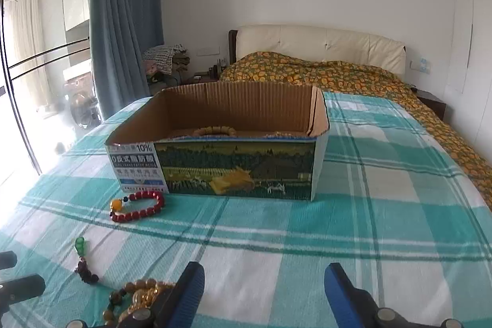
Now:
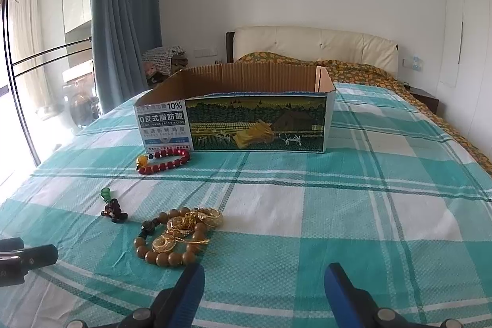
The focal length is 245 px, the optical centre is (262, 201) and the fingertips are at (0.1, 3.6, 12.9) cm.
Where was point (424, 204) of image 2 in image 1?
[417, 274]
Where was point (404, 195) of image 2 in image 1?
[397, 263]
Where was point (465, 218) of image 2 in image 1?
[462, 290]
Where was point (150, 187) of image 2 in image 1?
[122, 241]
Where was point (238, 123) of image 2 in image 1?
[213, 170]
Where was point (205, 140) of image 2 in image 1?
[180, 185]
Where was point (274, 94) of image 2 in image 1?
[252, 138]
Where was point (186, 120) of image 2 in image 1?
[157, 163]
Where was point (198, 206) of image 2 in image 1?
[165, 275]
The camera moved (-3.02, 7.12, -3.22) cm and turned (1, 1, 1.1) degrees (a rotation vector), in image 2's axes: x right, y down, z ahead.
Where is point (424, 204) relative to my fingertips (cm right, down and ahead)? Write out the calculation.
Same point in image 1: (417, 274)
Lens distortion: too large to triangulate
Depth by eye ≈ 23.4 cm
Right of the camera ≈ 18.3 cm
Down from the camera ≈ 0.3 cm
Offset = (right, down, depth) - fingertips = (18.3, 0.3, 23.4) - (0.1, 3.6, 12.9) = (18.2, -3.3, 10.5) cm
Would closing now pinch that exact spot? no
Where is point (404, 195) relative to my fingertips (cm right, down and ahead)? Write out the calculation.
Same point in image 1: (397, 263)
Lens distortion: too large to triangulate
Depth by eye ≈ 24.8 cm
Right of the camera ≈ 16.4 cm
Down from the camera ≈ -0.7 cm
Offset = (right, down, depth) - fingertips = (16.4, -0.7, 24.8) - (0.1, 3.6, 12.9) = (16.3, -4.3, 11.9) cm
Would closing now pinch that exact spot? no
